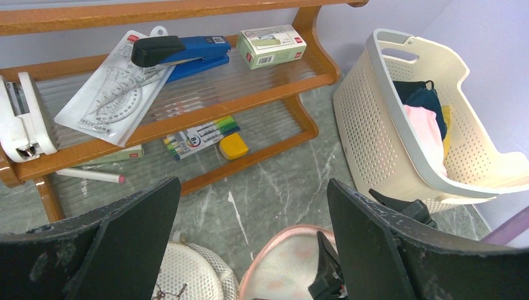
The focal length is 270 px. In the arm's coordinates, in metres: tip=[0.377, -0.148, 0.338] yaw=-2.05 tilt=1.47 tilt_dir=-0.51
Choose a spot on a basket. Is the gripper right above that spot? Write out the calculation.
Basket: pixel (390, 165)
Going straight down, the gripper lands at: (202, 264)
Error right in the image ~ 0.306 m
Error up in the image ~ 0.179 m
Image right, in the arm's axes = (cos(yaw), sin(yaw)) = (cos(-2.05), sin(-2.05)) = (-0.461, -0.887)
Image up, in the arm's axes = (-sin(yaw), cos(yaw)) = (0.887, -0.461)
Move = error right * image right + error up * image up = 0.306 * (-0.461, -0.887) + 0.179 * (0.887, -0.461) = (0.018, -0.354) m
Target = tip + move = (0.377, -0.148) + (0.018, -0.354) = (0.395, -0.502) m
Length of the move = sqrt(0.018**2 + (-0.354)**2) = 0.354 m
Lined up (within 0.02 m)? 0.354 >= 0.02, so no
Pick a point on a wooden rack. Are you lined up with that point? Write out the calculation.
Wooden rack: pixel (30, 21)
Going straight down, the gripper lands at: (202, 264)
Error right in the image ~ -0.171 m
Error up in the image ~ 0.124 m
Image right, in the arm's axes = (cos(yaw), sin(yaw)) = (cos(-2.05), sin(-2.05)) = (-0.461, -0.887)
Image up, in the arm's axes = (-sin(yaw), cos(yaw)) = (0.887, -0.461)
Move = error right * image right + error up * image up = -0.171 * (-0.461, -0.887) + 0.124 * (0.887, -0.461) = (0.189, 0.095) m
Target = tip + move = (0.377, -0.148) + (0.189, 0.095) = (0.566, -0.053) m
Length of the move = sqrt(0.189**2 + 0.095**2) = 0.212 m
Lined up (within 0.02 m)? 0.212 >= 0.02, so no
